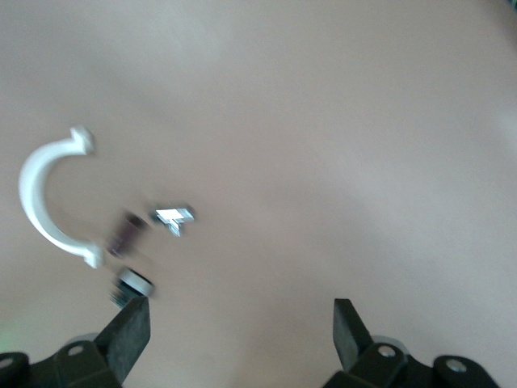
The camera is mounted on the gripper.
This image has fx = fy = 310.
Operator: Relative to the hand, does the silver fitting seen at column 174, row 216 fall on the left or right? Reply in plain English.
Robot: From what I can see, left.
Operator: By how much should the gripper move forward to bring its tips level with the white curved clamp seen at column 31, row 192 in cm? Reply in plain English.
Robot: I'd say 28.3 cm.
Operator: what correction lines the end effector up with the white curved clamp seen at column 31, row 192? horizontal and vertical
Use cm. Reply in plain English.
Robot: The move is 31.8 cm to the left and 4.4 cm up.
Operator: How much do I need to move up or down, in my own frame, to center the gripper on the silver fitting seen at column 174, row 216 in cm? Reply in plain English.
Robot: 1.0 cm up relative to the gripper axis.
